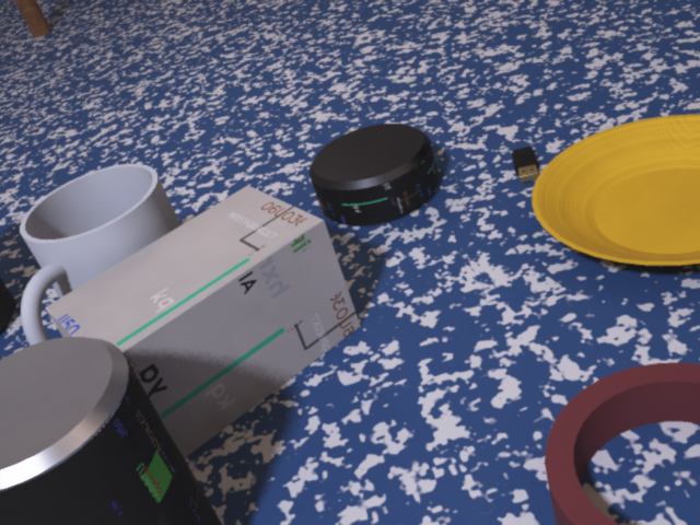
The camera depth at the box seen at (219,311) is 38.3 cm.
The camera depth at the plate seen at (680,189) is 46.0 cm.
The camera depth at the spot at (579,426) is 31.7 cm.
The camera depth at the can seen at (374,174) is 51.0 cm.
The camera depth at the USB stick seen at (525,163) is 52.3 cm.
